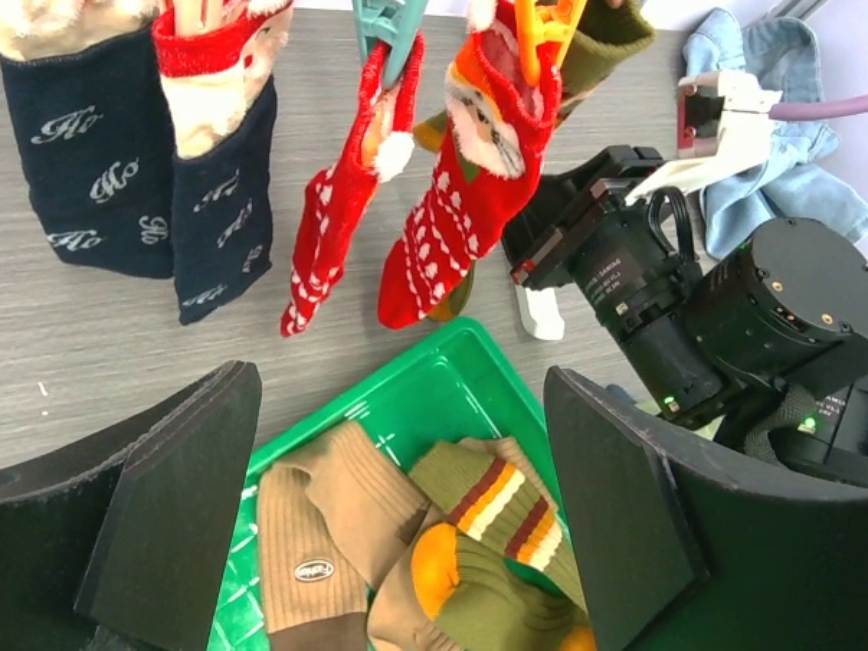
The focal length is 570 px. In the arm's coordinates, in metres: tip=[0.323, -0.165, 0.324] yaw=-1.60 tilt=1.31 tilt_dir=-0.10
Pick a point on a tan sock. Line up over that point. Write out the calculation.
Tan sock: at (315, 596)
Where the gripper would land: (292, 493)
Gap right in the image: about 0.022 m
Gap up in the image: about -0.067 m
Image right, in the arm's axes = (cos(yaw), sin(yaw)) = (cos(-1.60), sin(-1.60)) = (-0.029, -1.000)
Image up, in the arm's axes = (-sin(yaw), cos(yaw)) = (1.000, -0.029)
Move = gap right * image right + gap up * image up = 0.022 * (-0.029, -1.000) + (-0.067) * (1.000, -0.029) = (-0.068, -0.020) m
Goal = tip + move = (0.323, -0.165) + (-0.068, -0.020) = (0.255, -0.185) m
Distance to move = sqrt((-0.068)^2 + (-0.020)^2) = 0.071 m
Lined up before the move (within 0.02 m)? 0.071 >= 0.02, so no
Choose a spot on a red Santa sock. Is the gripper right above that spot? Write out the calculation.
Red Santa sock: at (488, 162)
Where the gripper would land: (292, 493)
Gap right in the image: about 0.051 m
Gap up in the image: about 0.115 m
Image right, in the arm's axes = (cos(yaw), sin(yaw)) = (cos(-1.60), sin(-1.60)) = (-0.029, -1.000)
Image up, in the arm's axes = (-sin(yaw), cos(yaw)) = (1.000, -0.029)
Move = gap right * image right + gap up * image up = 0.051 * (-0.029, -1.000) + 0.115 * (1.000, -0.029) = (0.114, -0.054) m
Goal = tip + move = (0.323, -0.165) + (0.114, -0.054) = (0.437, -0.219) m
Distance to move = sqrt(0.114^2 + (-0.054)^2) = 0.126 m
Lined up (within 0.02 m)? 0.126 >= 0.02, so no
